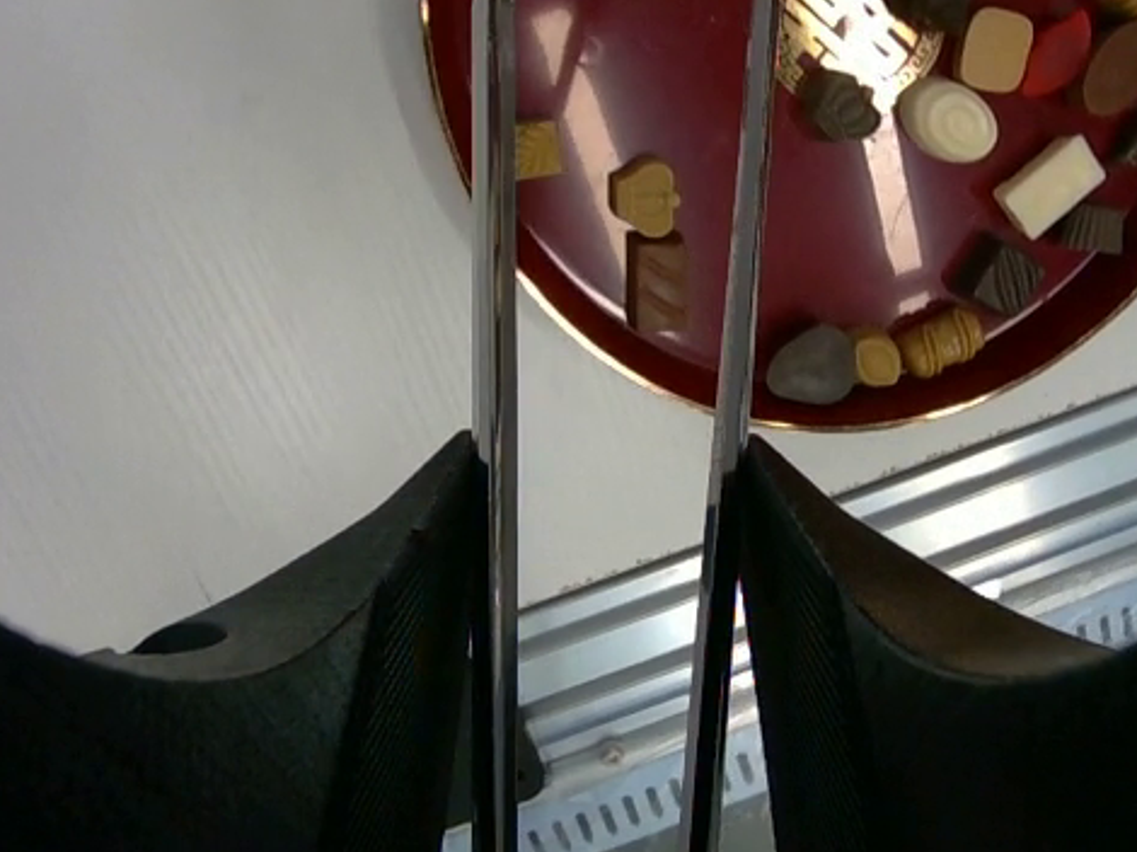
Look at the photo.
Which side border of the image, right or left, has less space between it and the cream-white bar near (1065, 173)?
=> Right
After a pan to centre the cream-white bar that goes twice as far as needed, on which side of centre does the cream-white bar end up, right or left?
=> Left
